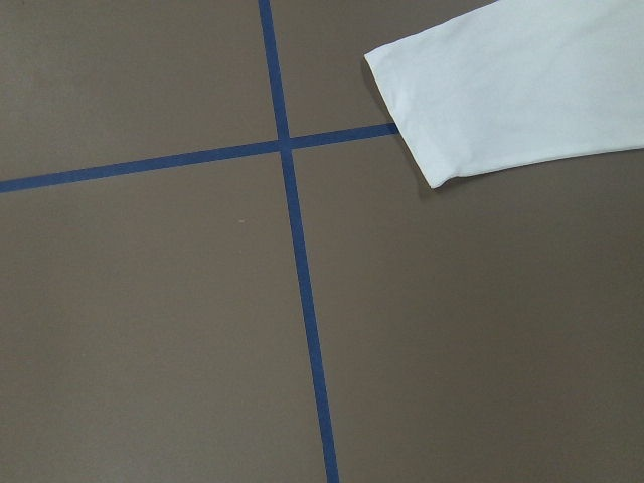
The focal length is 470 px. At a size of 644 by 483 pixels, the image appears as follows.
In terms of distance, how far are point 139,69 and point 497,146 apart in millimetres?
313

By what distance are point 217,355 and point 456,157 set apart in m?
0.26

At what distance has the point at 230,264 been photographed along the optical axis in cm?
39.6

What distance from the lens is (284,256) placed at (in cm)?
39.6

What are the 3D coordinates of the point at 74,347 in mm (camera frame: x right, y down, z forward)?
(-210, 88, 397)

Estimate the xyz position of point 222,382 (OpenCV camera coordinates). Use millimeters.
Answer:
(-84, 116, 393)

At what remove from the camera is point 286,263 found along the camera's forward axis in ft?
1.30

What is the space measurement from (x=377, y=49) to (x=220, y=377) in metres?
0.31

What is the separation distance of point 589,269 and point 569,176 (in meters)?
0.08

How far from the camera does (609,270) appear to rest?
390mm

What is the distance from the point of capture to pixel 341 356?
0.39 metres

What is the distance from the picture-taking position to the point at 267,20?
1.318ft

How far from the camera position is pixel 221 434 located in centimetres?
39.2

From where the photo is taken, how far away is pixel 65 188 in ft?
1.31

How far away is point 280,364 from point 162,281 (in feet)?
0.40

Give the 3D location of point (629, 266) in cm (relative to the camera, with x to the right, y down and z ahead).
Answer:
(25.7, 1.8, 39.0)

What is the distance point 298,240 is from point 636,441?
327 mm

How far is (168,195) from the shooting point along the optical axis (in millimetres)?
399
